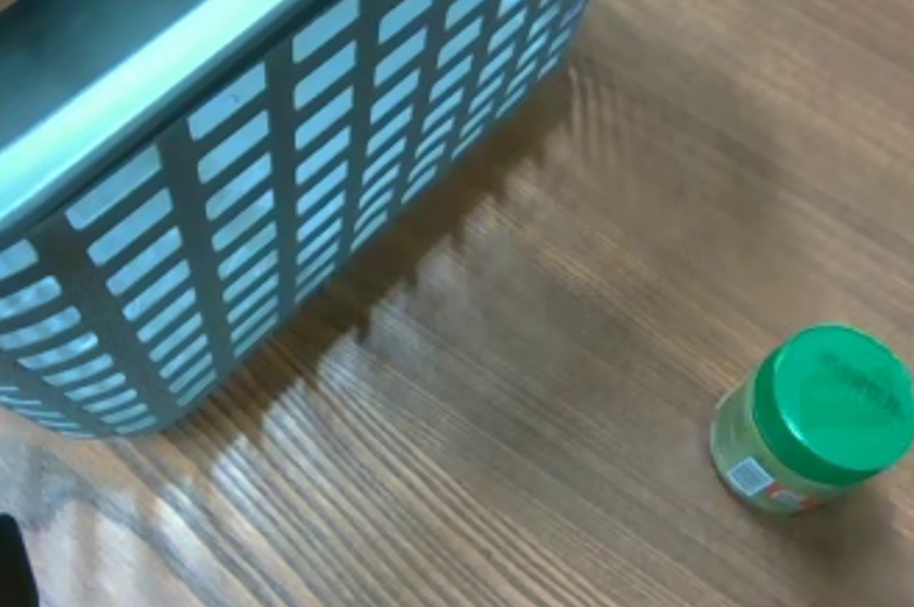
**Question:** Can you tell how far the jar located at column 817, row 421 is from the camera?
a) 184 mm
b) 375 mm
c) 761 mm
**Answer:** b) 375 mm

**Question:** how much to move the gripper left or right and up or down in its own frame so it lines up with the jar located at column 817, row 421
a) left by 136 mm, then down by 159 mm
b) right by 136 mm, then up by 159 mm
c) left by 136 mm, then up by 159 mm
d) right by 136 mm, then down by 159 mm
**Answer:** d) right by 136 mm, then down by 159 mm

